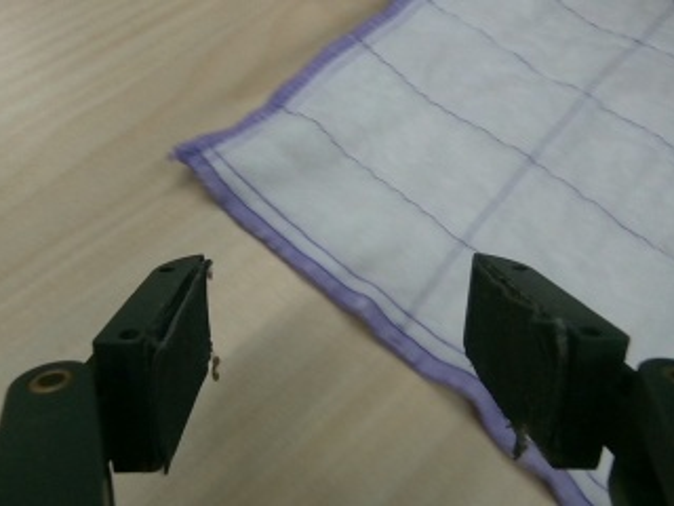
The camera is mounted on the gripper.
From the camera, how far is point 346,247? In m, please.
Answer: Estimated at 0.152 meters.
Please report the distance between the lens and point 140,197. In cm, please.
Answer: Depth: 14.9 centimeters.
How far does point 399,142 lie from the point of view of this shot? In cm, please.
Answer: About 17.2 centimeters.
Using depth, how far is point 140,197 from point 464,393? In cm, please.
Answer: That's roughly 12.0 centimeters.
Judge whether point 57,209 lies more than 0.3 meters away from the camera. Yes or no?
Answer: no
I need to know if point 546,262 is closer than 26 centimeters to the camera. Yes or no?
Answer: yes
